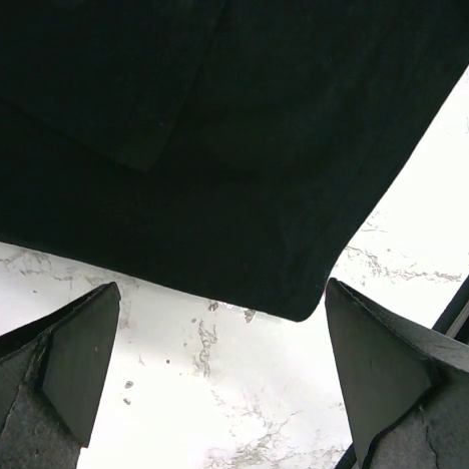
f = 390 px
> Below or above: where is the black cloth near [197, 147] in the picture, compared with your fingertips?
above
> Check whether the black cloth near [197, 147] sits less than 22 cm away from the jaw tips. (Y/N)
Y
